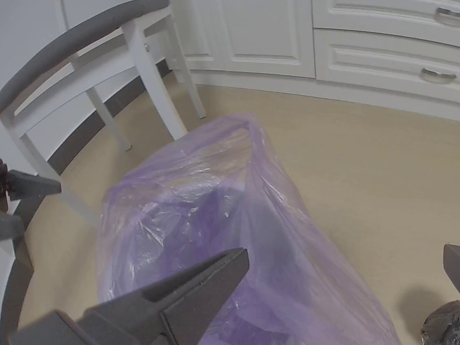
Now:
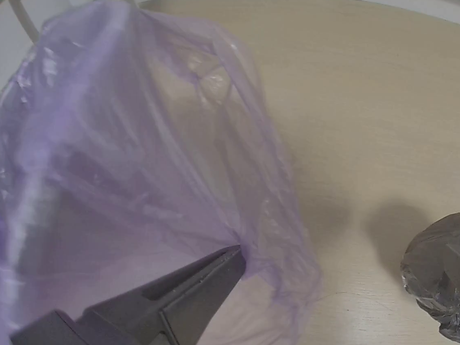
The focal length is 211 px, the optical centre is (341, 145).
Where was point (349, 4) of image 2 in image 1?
[379, 112]
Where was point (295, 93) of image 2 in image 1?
[344, 203]
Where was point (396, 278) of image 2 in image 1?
[417, 339]
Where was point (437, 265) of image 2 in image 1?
[438, 329]
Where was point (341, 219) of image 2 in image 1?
[379, 300]
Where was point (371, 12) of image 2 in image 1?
[397, 121]
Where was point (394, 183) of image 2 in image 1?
[417, 274]
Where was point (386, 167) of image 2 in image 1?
[411, 263]
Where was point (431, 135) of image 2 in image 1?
[445, 235]
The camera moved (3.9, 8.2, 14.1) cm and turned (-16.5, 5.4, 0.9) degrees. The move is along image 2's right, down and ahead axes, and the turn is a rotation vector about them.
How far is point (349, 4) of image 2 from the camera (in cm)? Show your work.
Same point in image 1: (379, 112)
Lens distortion: too large to triangulate
Estimated depth ~ 52.9 cm
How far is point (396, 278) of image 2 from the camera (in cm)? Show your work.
Same point in image 1: (417, 339)
Lens distortion: too large to triangulate
Estimated depth ~ 22.5 cm
